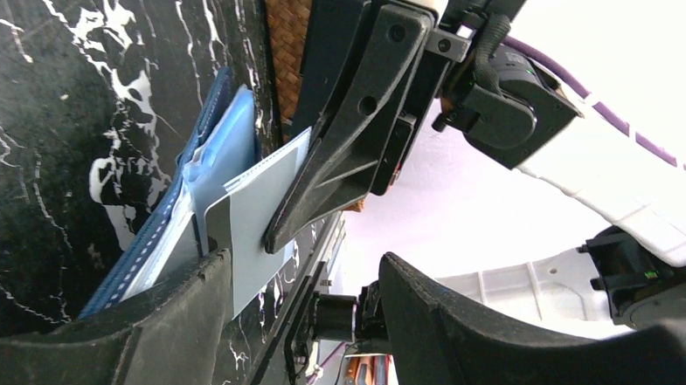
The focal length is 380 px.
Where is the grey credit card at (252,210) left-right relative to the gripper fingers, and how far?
Left by 2.1 cm

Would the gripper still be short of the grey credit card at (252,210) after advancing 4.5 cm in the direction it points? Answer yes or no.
No

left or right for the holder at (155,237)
Left

